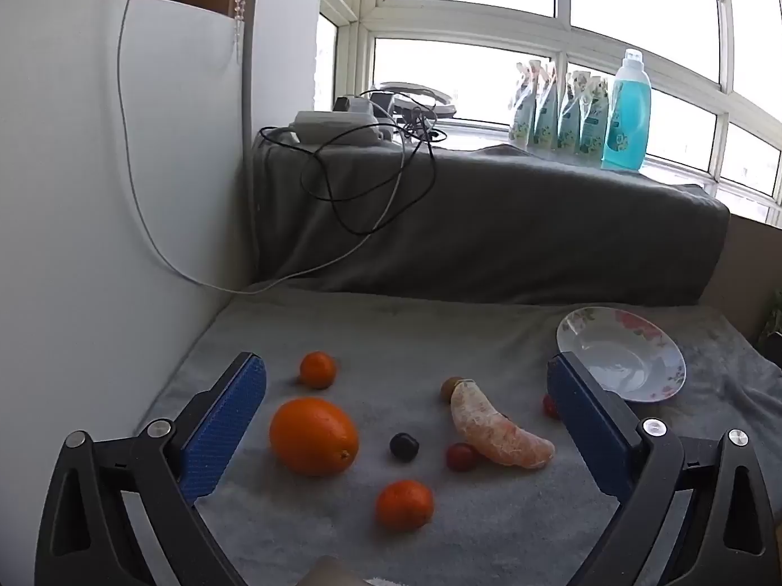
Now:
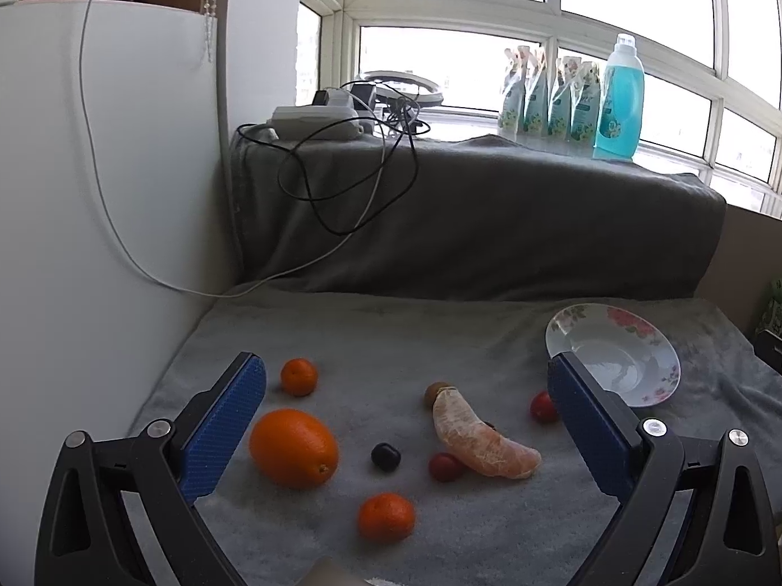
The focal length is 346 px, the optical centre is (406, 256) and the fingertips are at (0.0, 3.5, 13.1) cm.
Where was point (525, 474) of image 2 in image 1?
[540, 463]
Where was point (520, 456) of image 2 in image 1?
[535, 446]
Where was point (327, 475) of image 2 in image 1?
[348, 461]
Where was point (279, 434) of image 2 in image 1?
[300, 422]
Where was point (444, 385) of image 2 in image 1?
[461, 378]
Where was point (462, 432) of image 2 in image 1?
[480, 422]
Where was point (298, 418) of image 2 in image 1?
[319, 406]
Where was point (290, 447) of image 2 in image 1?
[311, 433]
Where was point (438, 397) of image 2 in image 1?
[455, 389]
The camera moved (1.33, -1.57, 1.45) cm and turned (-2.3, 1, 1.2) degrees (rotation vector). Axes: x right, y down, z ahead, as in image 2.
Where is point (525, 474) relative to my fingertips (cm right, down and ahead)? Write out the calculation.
Same point in image 1: (540, 463)
Lens distortion: too large to triangulate
Depth by eye ≈ 22.7 cm
Right of the camera ≈ 9.6 cm
Down from the camera ≈ 17.6 cm
Offset = (right, down, depth) - fingertips = (9.6, 17.6, 22.7) - (0.0, 3.5, 13.1) = (9.6, 14.1, 9.6) cm
Between the fingers? no
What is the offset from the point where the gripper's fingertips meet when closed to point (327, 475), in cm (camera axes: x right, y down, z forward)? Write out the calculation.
Same point in image 1: (348, 461)
Lens distortion: too large to triangulate
Depth by eye ≈ 20.9 cm
Right of the camera ≈ -5.7 cm
Down from the camera ≈ 15.9 cm
Offset = (right, down, depth) - fingertips = (-5.7, 15.9, 20.9) - (0.0, 3.5, 13.1) = (-5.7, 12.4, 7.8) cm
Between the fingers? no
